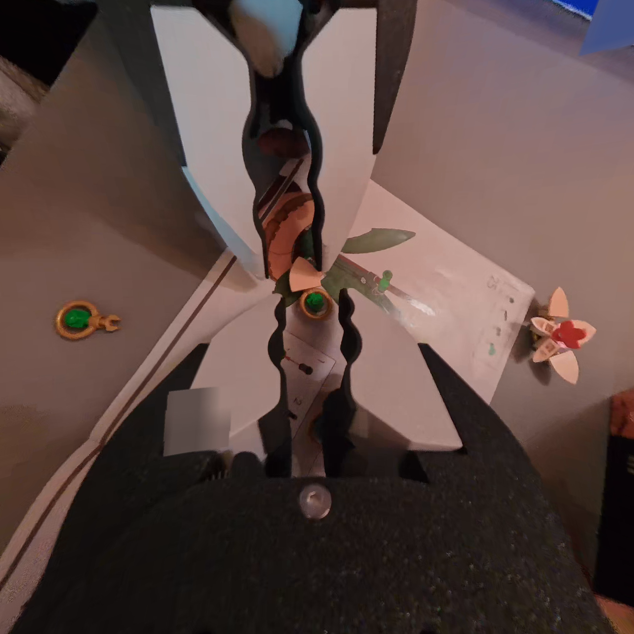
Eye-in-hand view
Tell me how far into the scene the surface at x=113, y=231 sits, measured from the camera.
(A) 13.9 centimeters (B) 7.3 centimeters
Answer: A
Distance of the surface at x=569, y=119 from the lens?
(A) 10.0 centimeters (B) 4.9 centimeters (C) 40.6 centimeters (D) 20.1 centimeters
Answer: D
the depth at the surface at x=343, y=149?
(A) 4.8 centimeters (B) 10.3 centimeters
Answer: B
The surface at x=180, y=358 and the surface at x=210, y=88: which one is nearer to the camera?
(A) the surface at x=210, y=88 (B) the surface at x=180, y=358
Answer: A
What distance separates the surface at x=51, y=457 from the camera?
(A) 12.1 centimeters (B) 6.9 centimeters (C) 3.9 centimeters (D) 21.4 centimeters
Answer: A
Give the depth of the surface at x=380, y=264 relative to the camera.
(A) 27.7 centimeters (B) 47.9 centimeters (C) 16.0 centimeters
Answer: C
